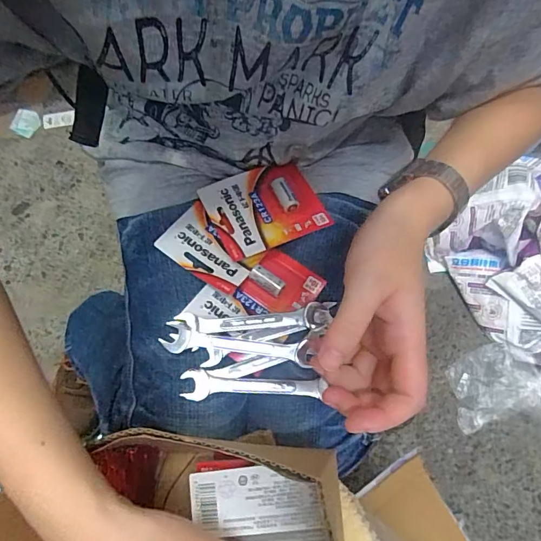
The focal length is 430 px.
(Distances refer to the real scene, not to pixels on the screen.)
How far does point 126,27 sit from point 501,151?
0.265 metres

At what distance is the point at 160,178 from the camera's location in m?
0.437

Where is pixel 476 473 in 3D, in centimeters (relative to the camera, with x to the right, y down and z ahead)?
(35.7, 35.0, 74.3)

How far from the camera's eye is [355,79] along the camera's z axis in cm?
32.2

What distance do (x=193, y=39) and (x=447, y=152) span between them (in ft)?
0.654

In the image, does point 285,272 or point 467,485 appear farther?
point 467,485

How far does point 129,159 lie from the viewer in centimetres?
44.5

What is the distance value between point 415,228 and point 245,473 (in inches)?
7.69

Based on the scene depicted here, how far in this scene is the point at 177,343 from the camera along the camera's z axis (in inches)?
15.05

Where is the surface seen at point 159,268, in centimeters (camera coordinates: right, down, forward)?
(-10.6, -0.2, 41.1)

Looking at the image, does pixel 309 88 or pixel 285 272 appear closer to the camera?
pixel 309 88

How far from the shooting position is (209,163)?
1.468 ft

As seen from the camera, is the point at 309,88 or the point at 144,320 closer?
the point at 309,88

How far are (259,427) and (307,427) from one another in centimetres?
4.2

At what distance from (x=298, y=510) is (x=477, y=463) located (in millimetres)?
610

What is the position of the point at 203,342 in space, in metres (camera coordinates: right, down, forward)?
(-0.060, 0.065, 0.387)

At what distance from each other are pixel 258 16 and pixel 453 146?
0.546ft

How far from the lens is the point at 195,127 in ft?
1.402

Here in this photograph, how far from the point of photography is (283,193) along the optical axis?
0.425m

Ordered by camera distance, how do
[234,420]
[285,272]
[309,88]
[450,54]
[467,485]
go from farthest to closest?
[467,485] → [285,272] → [234,420] → [309,88] → [450,54]

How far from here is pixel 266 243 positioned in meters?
0.411

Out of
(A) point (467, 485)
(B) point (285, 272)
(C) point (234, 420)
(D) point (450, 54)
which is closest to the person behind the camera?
(D) point (450, 54)

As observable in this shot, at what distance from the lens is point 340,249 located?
425mm
